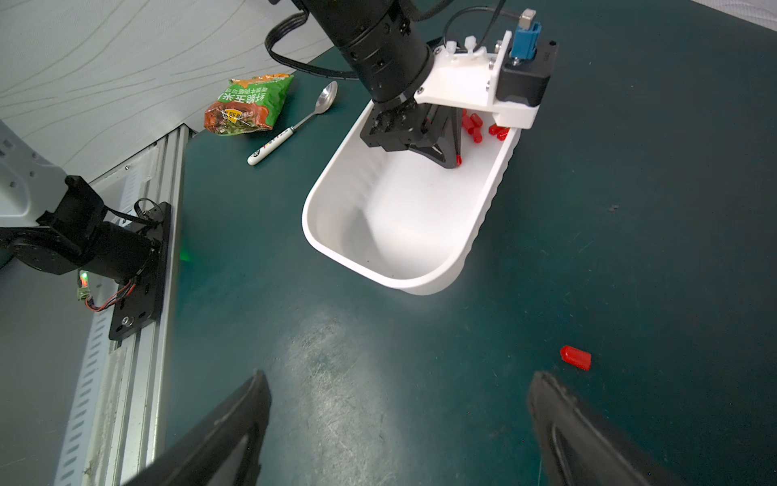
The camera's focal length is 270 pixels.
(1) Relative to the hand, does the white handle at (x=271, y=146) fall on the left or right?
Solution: left
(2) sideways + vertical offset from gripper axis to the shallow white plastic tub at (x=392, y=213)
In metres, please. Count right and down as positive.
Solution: [-0.004, 0.032]
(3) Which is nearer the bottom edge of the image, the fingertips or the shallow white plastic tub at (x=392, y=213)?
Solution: the fingertips
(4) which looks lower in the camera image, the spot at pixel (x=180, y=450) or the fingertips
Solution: the spot at pixel (x=180, y=450)
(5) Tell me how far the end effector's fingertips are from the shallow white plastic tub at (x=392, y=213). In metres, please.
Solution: 0.239
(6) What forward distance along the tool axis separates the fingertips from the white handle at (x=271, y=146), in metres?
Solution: 0.396
